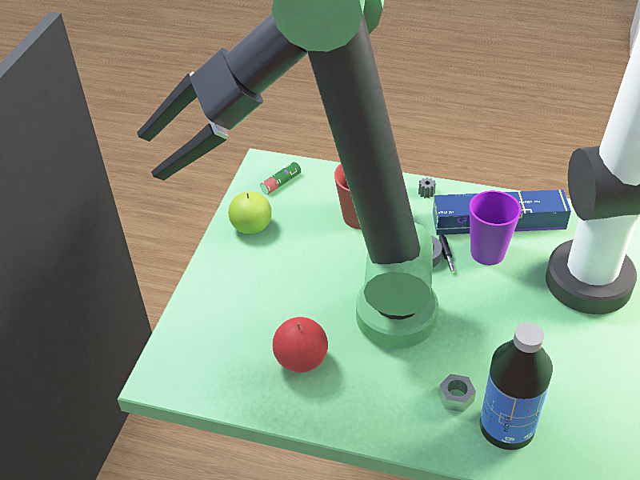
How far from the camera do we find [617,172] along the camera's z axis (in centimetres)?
95.3

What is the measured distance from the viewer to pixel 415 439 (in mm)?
976

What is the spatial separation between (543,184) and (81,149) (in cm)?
136.1

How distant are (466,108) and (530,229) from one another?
1413 millimetres

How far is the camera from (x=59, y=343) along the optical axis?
146.5cm

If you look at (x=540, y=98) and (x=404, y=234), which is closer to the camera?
(x=404, y=234)

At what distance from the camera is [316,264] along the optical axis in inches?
46.42

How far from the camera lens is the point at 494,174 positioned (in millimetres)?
2340

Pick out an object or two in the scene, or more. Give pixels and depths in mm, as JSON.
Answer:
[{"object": "battery", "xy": [280, 178], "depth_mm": 1284}, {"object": "box", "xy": [532, 218], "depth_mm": 1193}]

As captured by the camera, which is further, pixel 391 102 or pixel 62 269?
pixel 391 102

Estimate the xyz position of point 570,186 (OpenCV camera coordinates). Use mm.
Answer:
(315, -68, 1034)

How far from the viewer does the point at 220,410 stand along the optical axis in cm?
101.4

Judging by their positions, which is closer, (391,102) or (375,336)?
(375,336)

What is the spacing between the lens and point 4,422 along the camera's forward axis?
1.335m

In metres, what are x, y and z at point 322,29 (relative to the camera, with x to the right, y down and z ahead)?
(0.003, -0.193, 0.753)

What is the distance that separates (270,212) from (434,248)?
0.243 metres

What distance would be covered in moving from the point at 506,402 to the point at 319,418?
0.757ft

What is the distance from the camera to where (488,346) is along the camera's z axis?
106.9 cm
